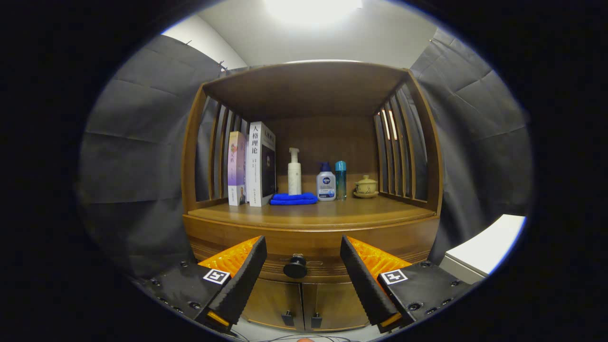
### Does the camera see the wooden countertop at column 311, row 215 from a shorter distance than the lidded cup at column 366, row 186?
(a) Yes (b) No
(a)

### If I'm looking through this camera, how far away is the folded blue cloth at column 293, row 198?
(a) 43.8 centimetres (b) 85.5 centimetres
(a)

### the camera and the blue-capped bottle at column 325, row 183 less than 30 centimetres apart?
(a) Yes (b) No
(b)

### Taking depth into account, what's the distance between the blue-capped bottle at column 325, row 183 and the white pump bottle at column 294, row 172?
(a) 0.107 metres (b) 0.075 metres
(a)

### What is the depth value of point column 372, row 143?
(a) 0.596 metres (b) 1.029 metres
(a)

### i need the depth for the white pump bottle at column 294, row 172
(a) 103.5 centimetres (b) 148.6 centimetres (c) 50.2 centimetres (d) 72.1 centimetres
(c)

